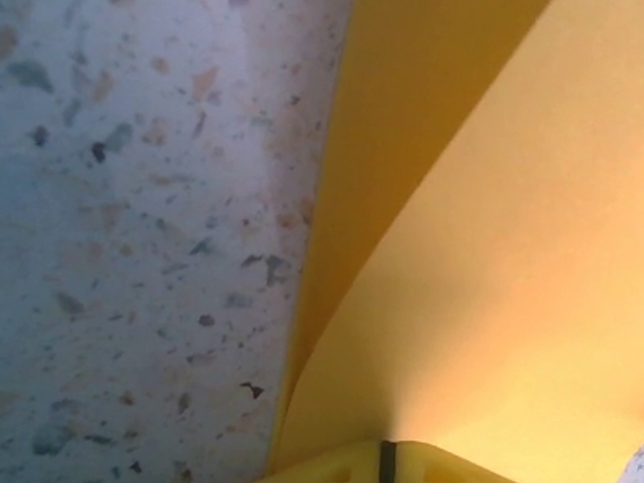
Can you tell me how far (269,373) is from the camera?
0.251 ft

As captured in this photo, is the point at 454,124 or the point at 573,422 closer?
the point at 454,124

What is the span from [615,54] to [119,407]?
0.225 feet

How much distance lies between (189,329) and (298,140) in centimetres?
2.3

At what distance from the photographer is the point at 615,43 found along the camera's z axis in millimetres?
71

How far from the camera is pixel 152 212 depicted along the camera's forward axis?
0.203 ft

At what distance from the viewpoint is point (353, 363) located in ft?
0.262

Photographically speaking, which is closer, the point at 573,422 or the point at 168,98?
the point at 168,98

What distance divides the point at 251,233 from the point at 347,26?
2.4cm

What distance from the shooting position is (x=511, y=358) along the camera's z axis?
95 mm

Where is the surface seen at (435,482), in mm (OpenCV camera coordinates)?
(14, 30, 78)

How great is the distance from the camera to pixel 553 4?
0.215 ft

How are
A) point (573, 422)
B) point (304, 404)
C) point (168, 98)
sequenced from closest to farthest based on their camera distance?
point (168, 98) → point (304, 404) → point (573, 422)

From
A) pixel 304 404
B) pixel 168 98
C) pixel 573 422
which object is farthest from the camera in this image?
pixel 573 422

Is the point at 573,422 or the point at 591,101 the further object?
the point at 573,422

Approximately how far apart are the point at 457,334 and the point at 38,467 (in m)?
0.052

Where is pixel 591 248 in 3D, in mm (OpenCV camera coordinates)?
(40, 1, 90)

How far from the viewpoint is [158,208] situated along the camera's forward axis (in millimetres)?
62

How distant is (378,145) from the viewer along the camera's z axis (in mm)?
68

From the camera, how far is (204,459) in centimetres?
7.5

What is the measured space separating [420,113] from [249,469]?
48 mm

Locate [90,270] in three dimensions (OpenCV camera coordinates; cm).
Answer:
(-2.1, 0.3, 6.1)
